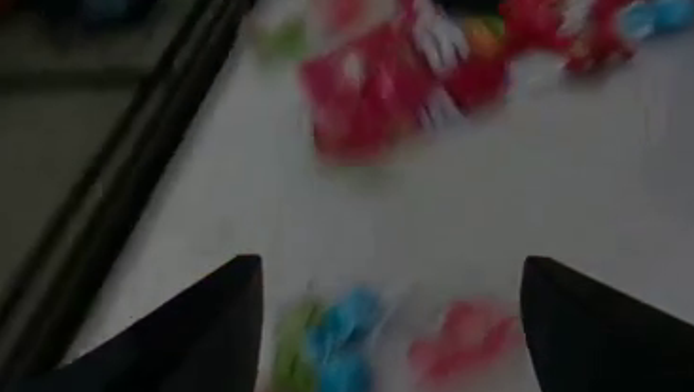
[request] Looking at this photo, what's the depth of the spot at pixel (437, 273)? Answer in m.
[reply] 0.285 m from the camera.
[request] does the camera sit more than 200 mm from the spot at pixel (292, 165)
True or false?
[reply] true
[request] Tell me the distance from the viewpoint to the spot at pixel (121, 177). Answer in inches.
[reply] It's 14.4 in away.
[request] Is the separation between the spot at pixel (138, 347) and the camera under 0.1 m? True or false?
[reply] true
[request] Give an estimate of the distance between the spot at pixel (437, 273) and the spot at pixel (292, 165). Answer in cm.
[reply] They're about 11.5 cm apart.
